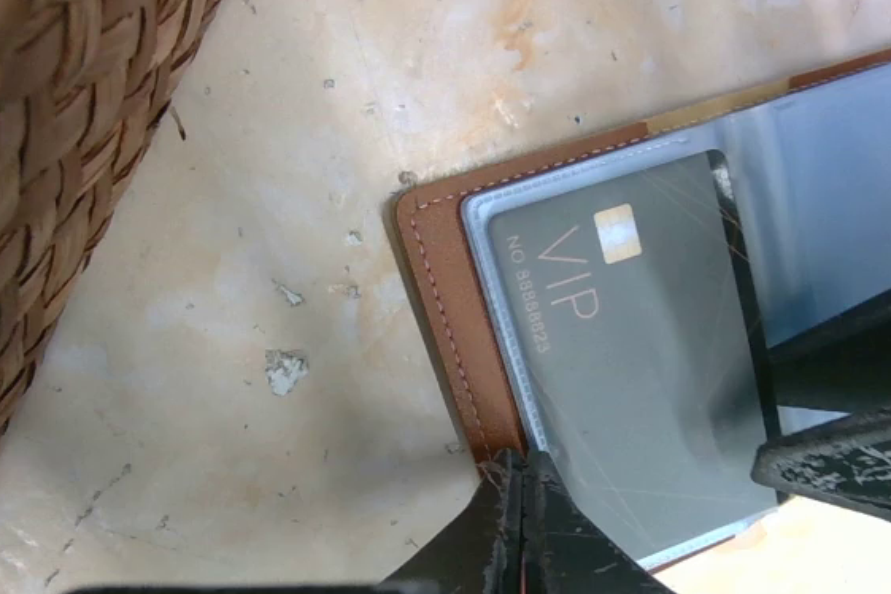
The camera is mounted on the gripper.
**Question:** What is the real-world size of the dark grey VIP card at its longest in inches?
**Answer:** The estimate for the length of the dark grey VIP card is 3.4 inches.

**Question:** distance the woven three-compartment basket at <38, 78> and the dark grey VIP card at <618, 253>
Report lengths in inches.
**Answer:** In the real scene, the woven three-compartment basket at <38, 78> and the dark grey VIP card at <618, 253> are separated by 4.2 inches, point to point.

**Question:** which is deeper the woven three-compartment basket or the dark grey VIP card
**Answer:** Of the woven three-compartment basket and the dark grey VIP card, the more distant from the viewpoint is the dark grey VIP card.

